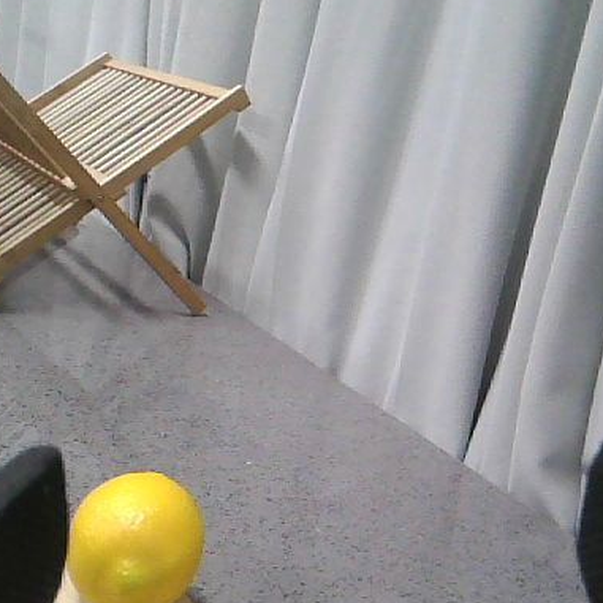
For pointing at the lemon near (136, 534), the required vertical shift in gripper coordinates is down.
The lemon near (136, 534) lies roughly 0.264 m from the fingertips.
